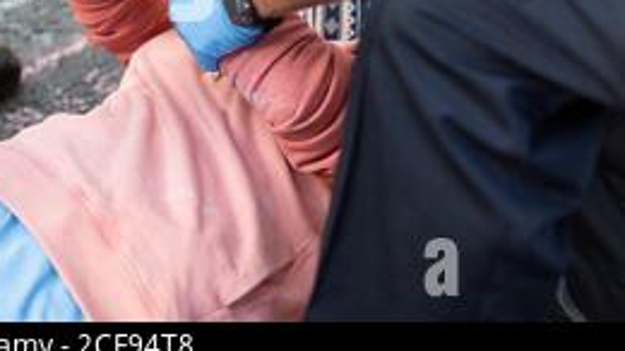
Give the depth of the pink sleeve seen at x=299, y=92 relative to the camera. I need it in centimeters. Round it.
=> 188 centimeters
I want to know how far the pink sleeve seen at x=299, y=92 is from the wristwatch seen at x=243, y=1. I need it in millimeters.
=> 105 millimeters
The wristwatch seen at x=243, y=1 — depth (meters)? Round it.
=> 1.87 meters
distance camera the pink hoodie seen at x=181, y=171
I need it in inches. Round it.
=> 76 inches
